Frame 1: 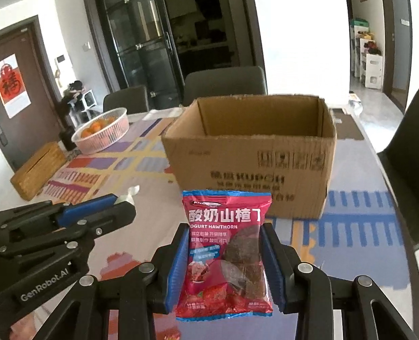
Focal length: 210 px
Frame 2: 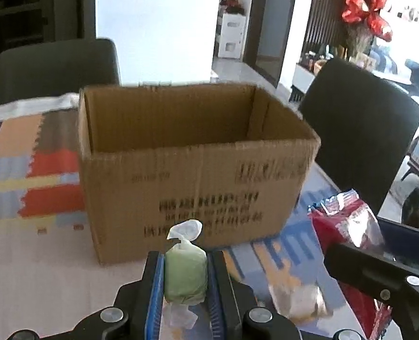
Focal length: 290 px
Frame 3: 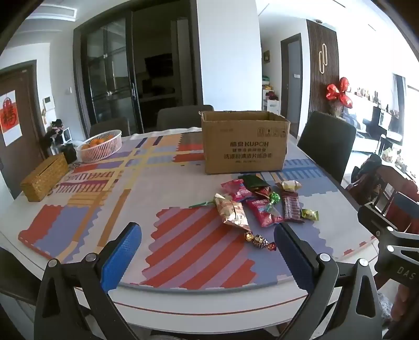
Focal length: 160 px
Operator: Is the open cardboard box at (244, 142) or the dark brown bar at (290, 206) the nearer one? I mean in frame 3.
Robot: the dark brown bar
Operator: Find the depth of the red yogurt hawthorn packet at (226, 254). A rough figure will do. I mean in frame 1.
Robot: 105 millimeters
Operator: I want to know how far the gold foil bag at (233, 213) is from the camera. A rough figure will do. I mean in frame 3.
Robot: 271 millimeters
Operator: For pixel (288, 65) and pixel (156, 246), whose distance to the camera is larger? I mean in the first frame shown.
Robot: pixel (288, 65)
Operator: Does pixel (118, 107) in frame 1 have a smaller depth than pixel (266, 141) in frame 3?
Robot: no
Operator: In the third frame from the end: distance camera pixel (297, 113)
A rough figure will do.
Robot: 331 millimeters
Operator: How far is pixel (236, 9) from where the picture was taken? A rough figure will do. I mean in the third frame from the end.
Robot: 1187 millimeters
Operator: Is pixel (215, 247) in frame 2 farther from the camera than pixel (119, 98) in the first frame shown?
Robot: no
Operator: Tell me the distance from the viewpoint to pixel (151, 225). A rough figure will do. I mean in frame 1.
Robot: 367 millimeters
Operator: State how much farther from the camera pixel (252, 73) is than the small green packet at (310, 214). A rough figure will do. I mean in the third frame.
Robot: 1011 millimeters
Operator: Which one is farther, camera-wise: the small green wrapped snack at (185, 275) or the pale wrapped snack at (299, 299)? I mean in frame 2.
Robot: the pale wrapped snack
